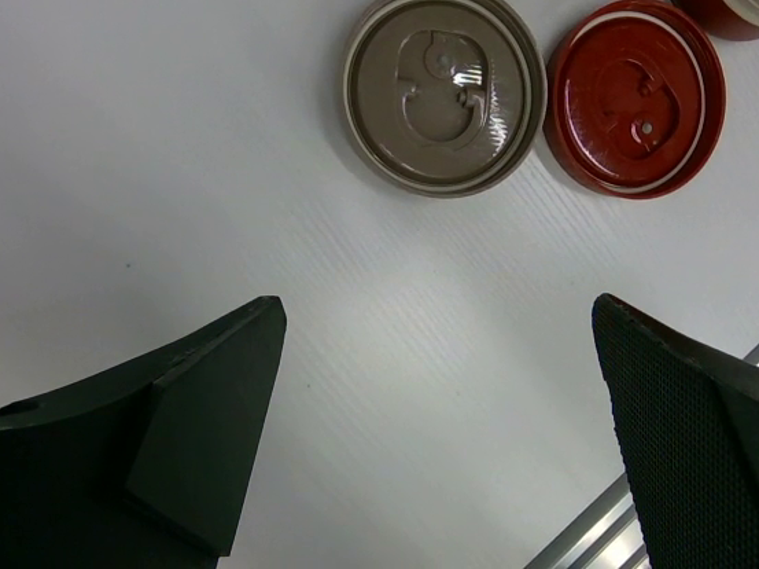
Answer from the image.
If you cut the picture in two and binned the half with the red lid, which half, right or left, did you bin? right
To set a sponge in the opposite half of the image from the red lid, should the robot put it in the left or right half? left
